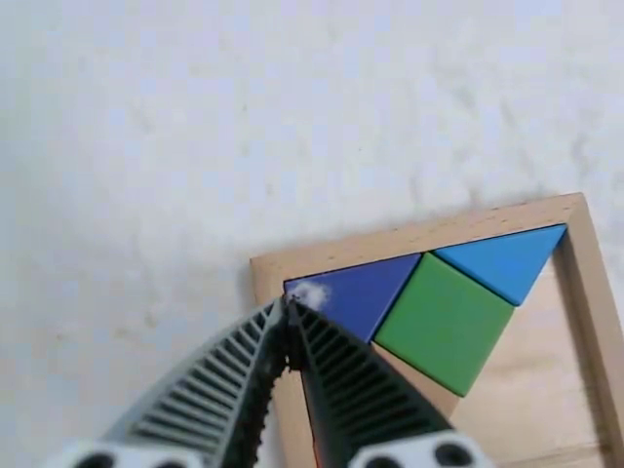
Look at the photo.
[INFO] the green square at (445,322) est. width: 4 cm
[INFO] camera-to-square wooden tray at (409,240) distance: 16 cm
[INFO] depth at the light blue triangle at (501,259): 15 cm
